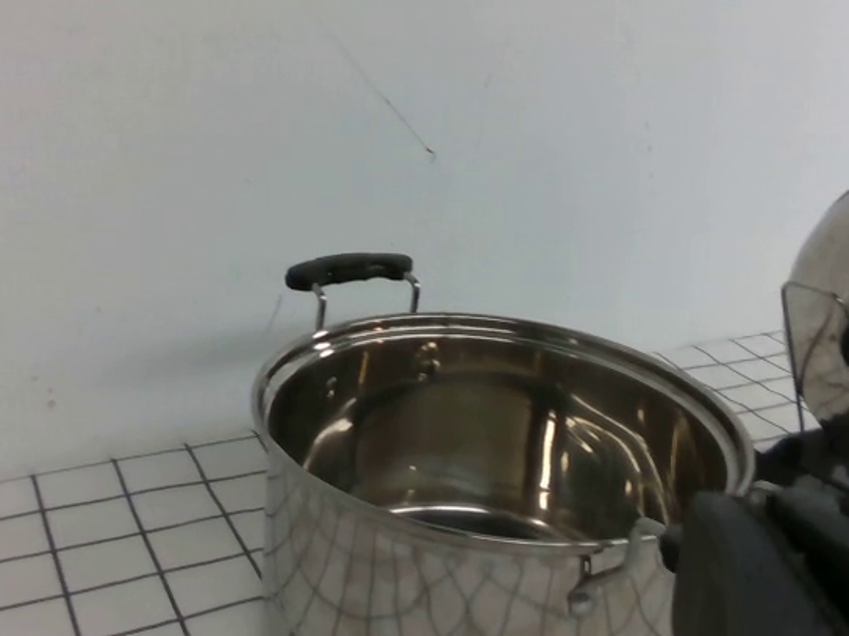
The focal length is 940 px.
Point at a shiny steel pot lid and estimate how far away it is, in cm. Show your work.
Pixel: (837, 292)
Edges: (837, 200), (837, 424)
Size in the image = 424 − 200 = 224 px
Physical size ≈ 14.3 cm
Distance from the camera = focal length × physical size ÷ size in the image = 940 × 14.3 ÷ 224 = 60.0 cm
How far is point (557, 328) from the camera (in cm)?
52.9
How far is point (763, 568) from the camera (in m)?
0.09
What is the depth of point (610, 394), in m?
0.51
